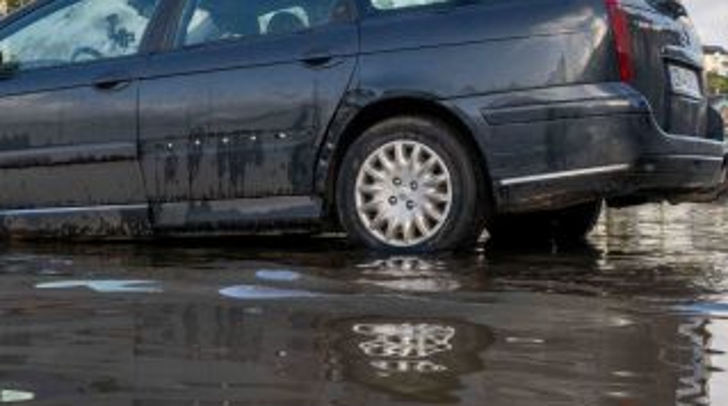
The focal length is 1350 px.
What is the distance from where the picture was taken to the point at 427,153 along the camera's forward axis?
21.3ft

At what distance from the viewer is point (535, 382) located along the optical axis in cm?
323

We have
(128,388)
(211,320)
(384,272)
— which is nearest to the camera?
(128,388)

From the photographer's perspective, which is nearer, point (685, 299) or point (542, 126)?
point (685, 299)

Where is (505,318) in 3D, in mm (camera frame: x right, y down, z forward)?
(453, 369, 4368)

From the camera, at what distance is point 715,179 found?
7.06m

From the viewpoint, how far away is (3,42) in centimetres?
738

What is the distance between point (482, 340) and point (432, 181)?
2.69 metres

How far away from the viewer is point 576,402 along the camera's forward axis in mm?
2979

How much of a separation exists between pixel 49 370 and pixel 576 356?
4.51 ft

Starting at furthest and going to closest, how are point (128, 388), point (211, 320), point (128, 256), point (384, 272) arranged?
point (128, 256) → point (384, 272) → point (211, 320) → point (128, 388)

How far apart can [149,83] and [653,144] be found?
8.36 feet

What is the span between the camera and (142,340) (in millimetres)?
3866

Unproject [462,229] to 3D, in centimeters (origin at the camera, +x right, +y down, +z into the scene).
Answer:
(46, 12, 643)

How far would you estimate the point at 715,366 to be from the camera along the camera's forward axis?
3474 millimetres

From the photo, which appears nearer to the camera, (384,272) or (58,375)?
(58,375)

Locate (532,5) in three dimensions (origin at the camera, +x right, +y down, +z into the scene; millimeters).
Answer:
(796, -932, 6367)

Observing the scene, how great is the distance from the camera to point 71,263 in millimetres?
6301

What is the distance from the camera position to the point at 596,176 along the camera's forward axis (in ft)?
20.6

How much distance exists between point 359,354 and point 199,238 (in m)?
4.57

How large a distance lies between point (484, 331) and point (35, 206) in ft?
12.5

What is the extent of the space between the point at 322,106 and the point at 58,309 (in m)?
2.31
